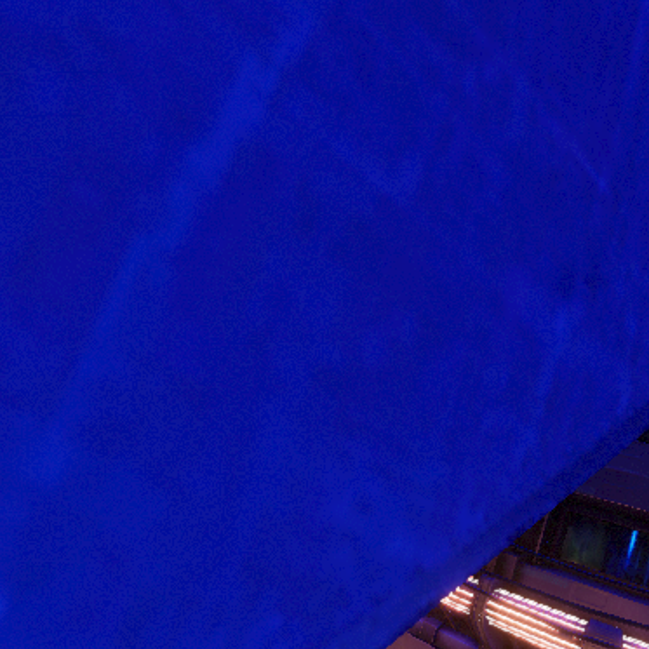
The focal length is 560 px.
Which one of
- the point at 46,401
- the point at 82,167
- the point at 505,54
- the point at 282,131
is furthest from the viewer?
the point at 505,54

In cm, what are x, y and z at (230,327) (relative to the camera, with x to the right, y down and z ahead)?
(-10, 1, 60)

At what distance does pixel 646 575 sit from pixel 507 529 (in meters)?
12.2

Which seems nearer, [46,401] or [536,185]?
[46,401]

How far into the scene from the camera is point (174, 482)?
0.55 m

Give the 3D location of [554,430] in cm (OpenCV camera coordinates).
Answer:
(38, 18, 91)

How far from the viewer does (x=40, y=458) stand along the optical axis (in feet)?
1.58

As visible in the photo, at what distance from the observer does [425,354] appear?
0.76 m

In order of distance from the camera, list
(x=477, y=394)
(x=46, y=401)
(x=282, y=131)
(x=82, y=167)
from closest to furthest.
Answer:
(x=46, y=401)
(x=82, y=167)
(x=282, y=131)
(x=477, y=394)

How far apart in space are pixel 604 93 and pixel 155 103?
811 mm

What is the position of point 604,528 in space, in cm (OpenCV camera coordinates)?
(579, 423, 1102)

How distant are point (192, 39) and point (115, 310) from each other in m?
0.28

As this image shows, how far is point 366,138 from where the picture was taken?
726mm

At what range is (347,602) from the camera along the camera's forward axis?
65cm

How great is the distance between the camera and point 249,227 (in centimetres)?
62

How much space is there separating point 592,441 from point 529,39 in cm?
65

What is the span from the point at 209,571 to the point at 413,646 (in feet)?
44.3

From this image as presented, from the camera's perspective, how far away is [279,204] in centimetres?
65

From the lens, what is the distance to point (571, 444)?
3.08 ft

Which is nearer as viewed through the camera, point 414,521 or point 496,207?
point 414,521

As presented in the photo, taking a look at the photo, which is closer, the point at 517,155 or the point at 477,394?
the point at 477,394

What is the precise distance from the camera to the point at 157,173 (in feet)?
1.87

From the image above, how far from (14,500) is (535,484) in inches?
29.4
